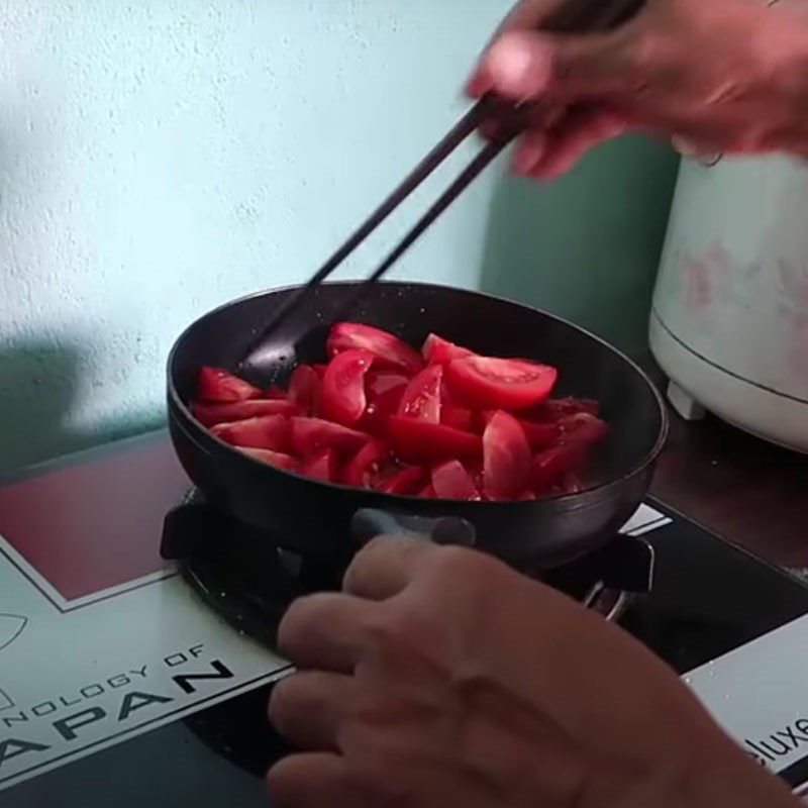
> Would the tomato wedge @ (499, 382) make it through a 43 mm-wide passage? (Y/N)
Y.
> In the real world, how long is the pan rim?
229 mm.
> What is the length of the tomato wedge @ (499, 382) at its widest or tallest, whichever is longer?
54 mm.
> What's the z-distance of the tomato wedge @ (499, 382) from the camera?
1088 mm.
